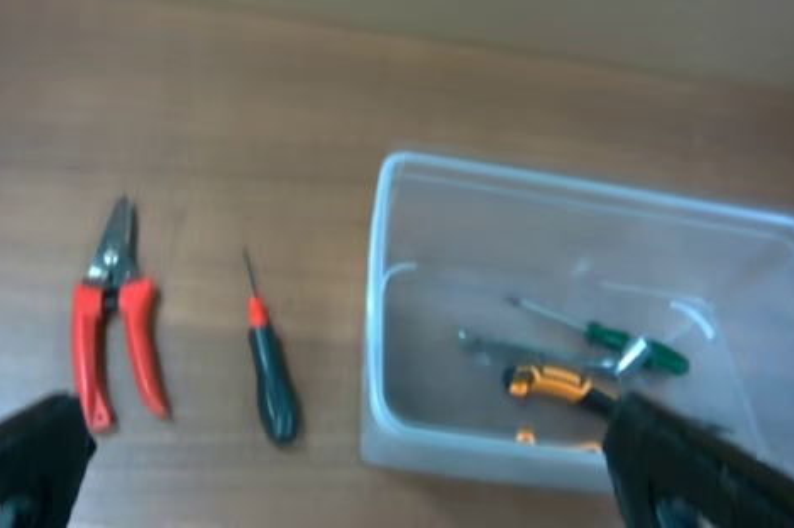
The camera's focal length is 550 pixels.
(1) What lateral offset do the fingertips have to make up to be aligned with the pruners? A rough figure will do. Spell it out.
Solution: Left sixteen centimetres.
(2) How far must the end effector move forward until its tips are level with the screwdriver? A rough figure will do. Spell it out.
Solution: Nineteen centimetres.
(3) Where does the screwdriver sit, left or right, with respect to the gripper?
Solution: Left.
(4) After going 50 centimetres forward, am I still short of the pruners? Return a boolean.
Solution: False
